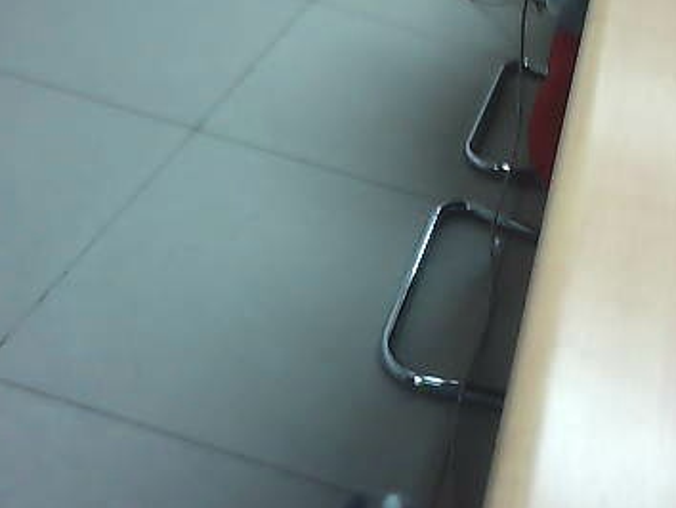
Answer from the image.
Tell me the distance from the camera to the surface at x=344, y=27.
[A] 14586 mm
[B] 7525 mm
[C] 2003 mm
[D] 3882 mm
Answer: C
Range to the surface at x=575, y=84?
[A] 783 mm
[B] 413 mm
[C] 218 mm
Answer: B
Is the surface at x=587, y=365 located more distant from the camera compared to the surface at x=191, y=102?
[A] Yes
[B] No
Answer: B
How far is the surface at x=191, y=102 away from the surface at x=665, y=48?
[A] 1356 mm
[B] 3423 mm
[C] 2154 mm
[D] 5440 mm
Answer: A
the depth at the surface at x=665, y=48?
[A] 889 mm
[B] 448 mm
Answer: B
